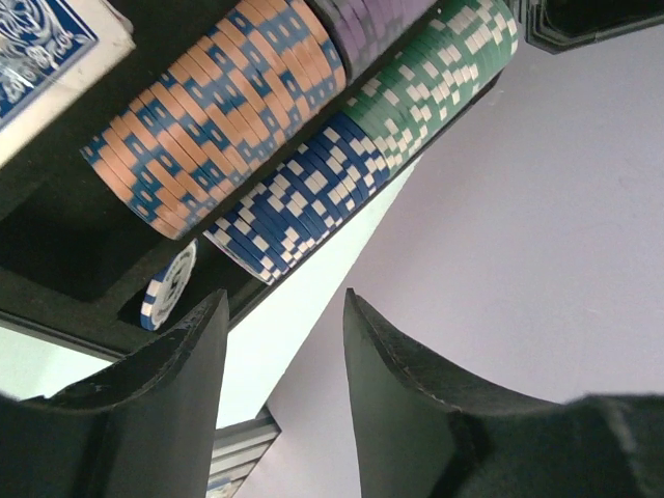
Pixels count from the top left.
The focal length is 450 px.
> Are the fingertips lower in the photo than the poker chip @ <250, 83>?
yes
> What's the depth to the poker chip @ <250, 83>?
112 millimetres
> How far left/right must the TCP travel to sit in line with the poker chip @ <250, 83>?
left by 8 millimetres
